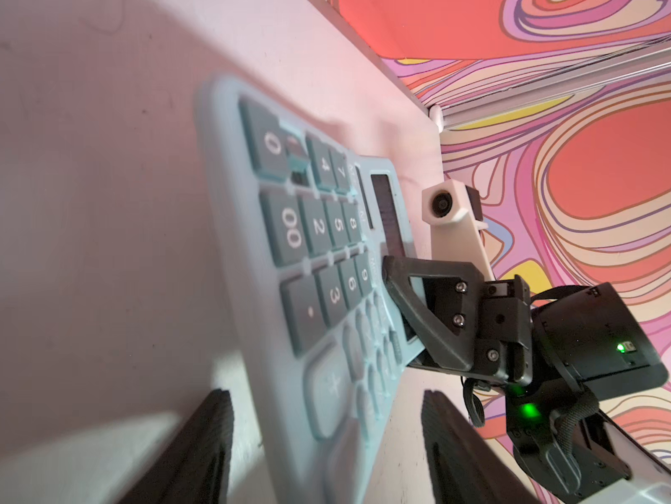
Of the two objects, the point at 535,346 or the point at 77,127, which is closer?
the point at 77,127

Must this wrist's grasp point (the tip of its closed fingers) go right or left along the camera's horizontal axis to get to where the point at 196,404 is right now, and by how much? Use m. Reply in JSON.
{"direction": "left", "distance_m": 0.048}

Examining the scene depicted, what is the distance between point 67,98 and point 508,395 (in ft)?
0.940

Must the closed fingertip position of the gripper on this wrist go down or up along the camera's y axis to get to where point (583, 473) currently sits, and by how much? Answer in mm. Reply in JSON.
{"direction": "down", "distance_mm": 108}

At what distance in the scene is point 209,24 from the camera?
0.349 ft

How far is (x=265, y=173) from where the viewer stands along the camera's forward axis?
73mm

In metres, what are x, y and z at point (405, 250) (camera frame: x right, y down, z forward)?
(0.046, -0.001, 0.182)

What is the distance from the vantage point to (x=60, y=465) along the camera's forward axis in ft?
0.216

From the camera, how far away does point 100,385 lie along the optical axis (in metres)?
0.073

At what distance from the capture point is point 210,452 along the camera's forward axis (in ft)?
0.231

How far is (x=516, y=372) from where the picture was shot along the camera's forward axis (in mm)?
174

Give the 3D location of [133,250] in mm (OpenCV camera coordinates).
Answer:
(-57, 0, 81)

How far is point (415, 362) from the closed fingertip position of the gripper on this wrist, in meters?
0.123

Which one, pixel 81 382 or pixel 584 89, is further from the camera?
pixel 584 89

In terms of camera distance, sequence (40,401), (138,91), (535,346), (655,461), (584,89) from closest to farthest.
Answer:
(40,401), (138,91), (535,346), (655,461), (584,89)

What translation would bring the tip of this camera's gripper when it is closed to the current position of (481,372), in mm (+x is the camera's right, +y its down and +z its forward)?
(88, 21, 78)

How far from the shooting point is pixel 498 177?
0.555 meters

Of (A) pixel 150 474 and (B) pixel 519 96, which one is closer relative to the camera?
(A) pixel 150 474

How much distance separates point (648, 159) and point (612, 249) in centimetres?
14.4

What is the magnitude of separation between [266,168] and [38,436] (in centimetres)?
7.5

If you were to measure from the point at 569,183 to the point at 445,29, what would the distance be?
384 millimetres

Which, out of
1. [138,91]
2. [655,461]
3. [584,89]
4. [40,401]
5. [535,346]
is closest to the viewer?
[40,401]

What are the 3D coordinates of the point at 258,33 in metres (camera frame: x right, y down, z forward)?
(-0.036, -0.095, 0.131)

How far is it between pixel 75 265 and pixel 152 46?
2.60 inches

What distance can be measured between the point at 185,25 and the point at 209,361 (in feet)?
0.358

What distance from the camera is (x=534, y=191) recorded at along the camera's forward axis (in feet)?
1.736

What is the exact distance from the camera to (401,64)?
0.354m
